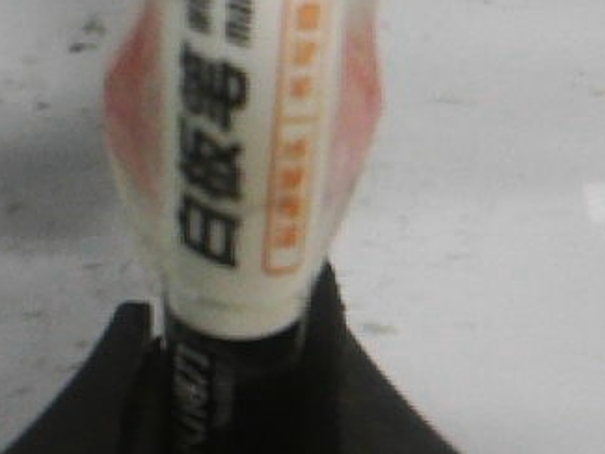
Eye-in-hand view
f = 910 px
the spot at pixel 388,428 further from lens than the spot at pixel 527,144
1) Yes
2) No
Answer: 2
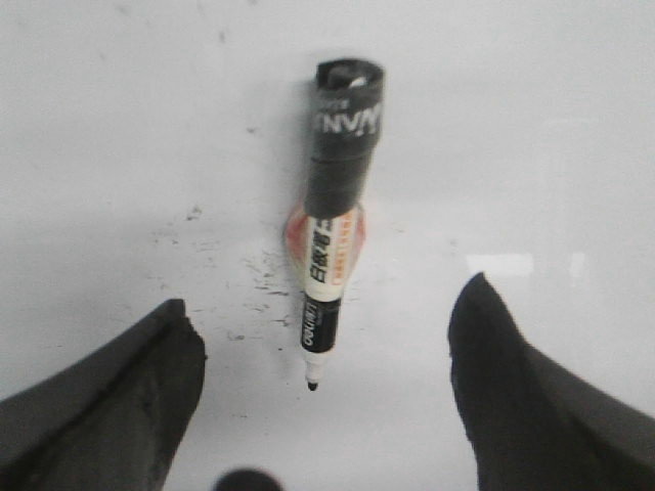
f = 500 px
the spot at pixel 353,216 further from lens than the spot at pixel 574,397
1) Yes
2) No
Answer: 1
